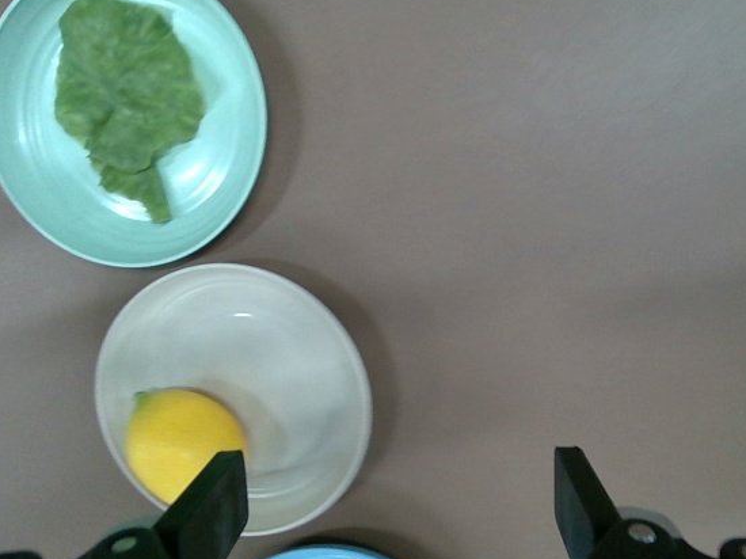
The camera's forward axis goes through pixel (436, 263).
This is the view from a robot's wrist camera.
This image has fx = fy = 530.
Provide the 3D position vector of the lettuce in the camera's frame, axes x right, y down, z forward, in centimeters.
-20.7, -11.2, 35.2
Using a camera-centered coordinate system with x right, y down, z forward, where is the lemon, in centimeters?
-16.8, 10.5, 33.9
